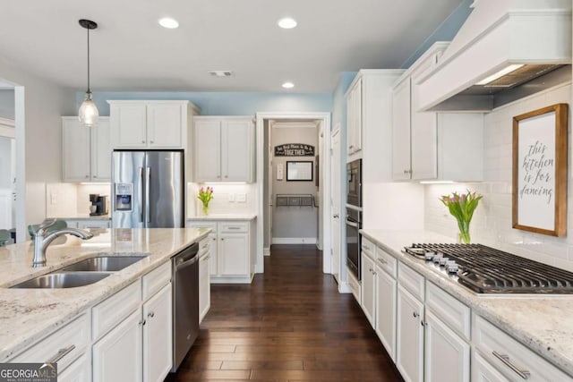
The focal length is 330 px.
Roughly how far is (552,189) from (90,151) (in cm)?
506

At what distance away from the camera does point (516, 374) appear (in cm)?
101

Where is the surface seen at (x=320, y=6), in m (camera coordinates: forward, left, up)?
(2.56, -0.26, 1.42)

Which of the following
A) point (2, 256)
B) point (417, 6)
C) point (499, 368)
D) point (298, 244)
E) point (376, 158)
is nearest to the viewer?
point (499, 368)

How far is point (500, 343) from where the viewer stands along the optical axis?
1095 mm

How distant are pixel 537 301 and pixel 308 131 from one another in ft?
21.2

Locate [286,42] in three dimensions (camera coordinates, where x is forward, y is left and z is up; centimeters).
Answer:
(321, 0, 143)

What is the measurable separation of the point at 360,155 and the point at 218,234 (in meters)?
2.12

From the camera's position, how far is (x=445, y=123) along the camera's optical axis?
2281mm

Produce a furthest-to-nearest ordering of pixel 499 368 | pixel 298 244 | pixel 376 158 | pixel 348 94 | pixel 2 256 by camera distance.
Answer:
1. pixel 298 244
2. pixel 348 94
3. pixel 376 158
4. pixel 2 256
5. pixel 499 368

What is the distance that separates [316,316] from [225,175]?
2316 mm

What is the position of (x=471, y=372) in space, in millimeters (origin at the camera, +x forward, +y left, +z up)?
(1286, -714, -702)

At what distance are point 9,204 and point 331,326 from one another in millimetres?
5459

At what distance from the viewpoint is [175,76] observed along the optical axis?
13.8 ft

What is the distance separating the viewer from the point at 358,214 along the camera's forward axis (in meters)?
3.34

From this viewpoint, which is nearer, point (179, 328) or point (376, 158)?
point (179, 328)

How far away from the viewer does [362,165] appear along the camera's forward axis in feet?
10.7

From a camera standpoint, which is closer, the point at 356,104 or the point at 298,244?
the point at 356,104

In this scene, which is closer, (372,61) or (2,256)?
(2,256)

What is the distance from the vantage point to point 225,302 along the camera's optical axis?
369 cm

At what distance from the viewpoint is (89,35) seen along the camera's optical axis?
10.1 ft

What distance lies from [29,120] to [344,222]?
4.02 meters

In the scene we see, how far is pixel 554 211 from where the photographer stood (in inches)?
63.3
